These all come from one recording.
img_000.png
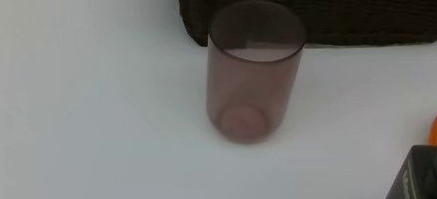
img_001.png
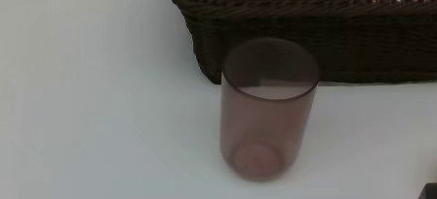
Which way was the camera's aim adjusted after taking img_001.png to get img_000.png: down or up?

down

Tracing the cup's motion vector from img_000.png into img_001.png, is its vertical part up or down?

down

